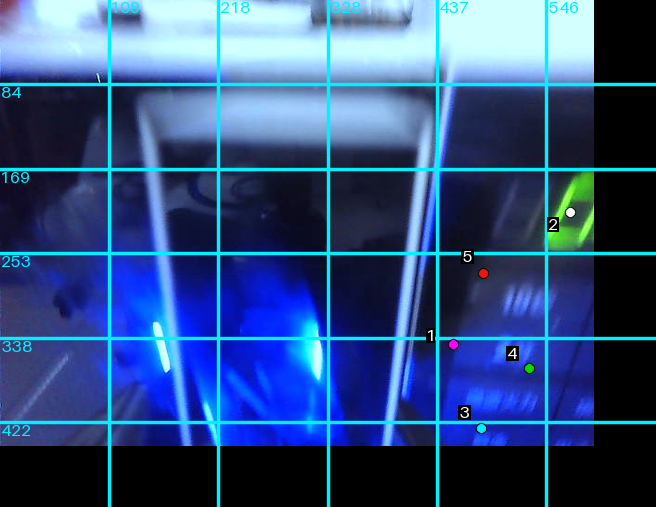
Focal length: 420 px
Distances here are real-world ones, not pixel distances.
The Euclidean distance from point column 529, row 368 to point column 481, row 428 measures 22 mm.
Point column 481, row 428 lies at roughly 110 mm from the camera.
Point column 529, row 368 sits 101 mm from the camera.
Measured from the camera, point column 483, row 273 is 93 mm away.
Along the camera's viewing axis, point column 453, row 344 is 101 mm out.
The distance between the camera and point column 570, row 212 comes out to 85 mm.
